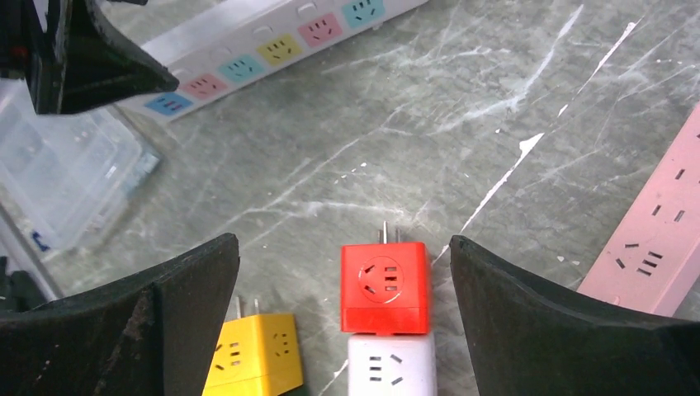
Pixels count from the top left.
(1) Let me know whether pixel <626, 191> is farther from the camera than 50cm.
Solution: no
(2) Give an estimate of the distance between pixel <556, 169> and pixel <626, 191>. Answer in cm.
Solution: 5.0cm
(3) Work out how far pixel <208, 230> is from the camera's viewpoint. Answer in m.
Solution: 0.356m
